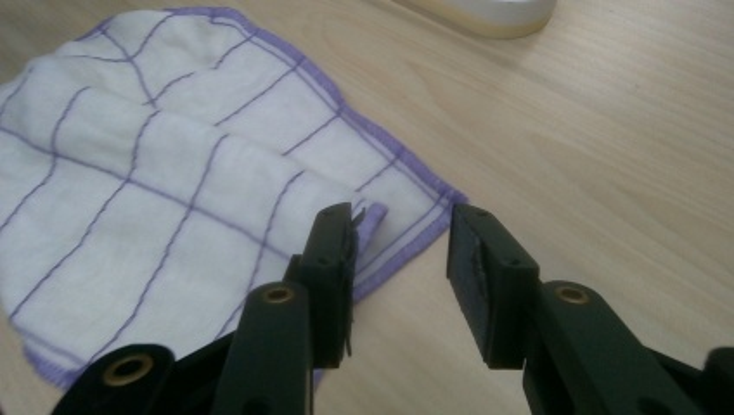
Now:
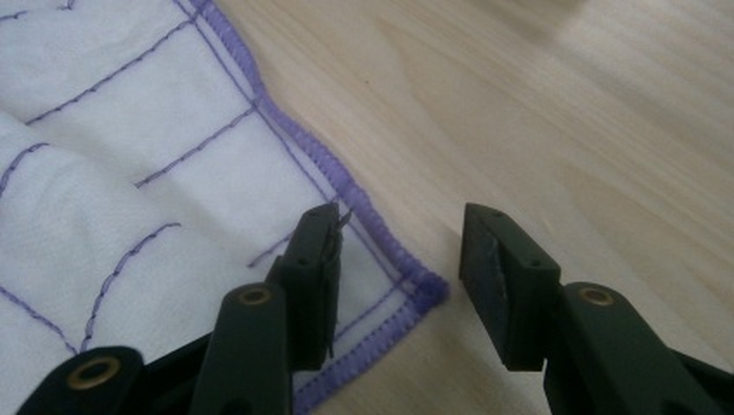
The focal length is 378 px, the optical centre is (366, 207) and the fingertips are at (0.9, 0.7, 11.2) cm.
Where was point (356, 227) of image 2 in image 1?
[408, 173]
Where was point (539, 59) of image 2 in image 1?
[510, 76]
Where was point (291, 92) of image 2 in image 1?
[359, 105]
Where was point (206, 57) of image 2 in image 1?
[305, 89]
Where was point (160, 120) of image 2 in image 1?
[281, 125]
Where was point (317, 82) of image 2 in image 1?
[375, 98]
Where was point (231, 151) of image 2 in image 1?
[326, 139]
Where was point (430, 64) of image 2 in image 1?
[443, 84]
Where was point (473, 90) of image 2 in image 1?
[471, 96]
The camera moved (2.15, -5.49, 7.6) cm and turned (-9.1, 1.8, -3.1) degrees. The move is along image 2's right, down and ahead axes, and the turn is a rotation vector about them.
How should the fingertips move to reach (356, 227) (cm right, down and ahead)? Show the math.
Same point in image 1: (408, 173)
Lens distortion: small
With the camera's turn undone = (408, 173) rotated by (9.1, -1.8, 3.1) degrees = (400, 113)
Disparity in y = 113 - 227 = -114 px
Pixels from centre = 113 - 207 = -94 px
Depth = (focal length * move down - pixels from centre * move ahead) / disparity = (378 * (-5.49) - (-94) * 7.6) / (-114) = (-2075.22 - (-714.4)) / (-114) = -1360.82 / (-114) = 11.9 cm
Right of the camera = (x - centre x) * depth / focal length = (356 - 366) * 11.9 / 378 = -0.3 cm
Down from the camera = (y - centre y) * depth / focal length = (227 - 207) * 11.9 / 378 = 0.6 cm
From the fingertips = (right, down, depth) - fingertips = (-0.3, 0.6, 11.9) - (0.9, 0.7, 11.2) = (-1.2, -0.1, 0.7) cm
Would the fingertips close on that exact spot? maybe
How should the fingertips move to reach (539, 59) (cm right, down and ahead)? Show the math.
Same point in image 1: (510, 76)
Lens distortion: small
With the camera's turn undone = (510, 76) rotated by (9.1, -1.8, 3.1) degrees = (515, 15)
Disparity in y = 15 - 59 = -44 px
Pixels from centre = 15 - 207 = -192 px
Depth = (focal length * move down - pixels from centre * move ahead) / disparity = (378 * (-5.49) - (-192) * 7.6) / (-44) = (-2075.22 - (-1459.2)) / (-44) = -616.02 / (-44) = 14.0 cm
Right of the camera = (x - centre x) * depth / focal length = (539 - 366) * 14.0 / 378 = 6.4 cm
Down from the camera = (y - centre y) * depth / focal length = (59 - 207) * 14.0 / 378 = -5.5 cm
From the fingertips = (right, down, depth) - fingertips = (6.4, -5.5, 14.0) - (0.9, 0.7, 11.2) = (5.5, -6.2, 2.8) cm
Would the fingertips close on that exact spot? no
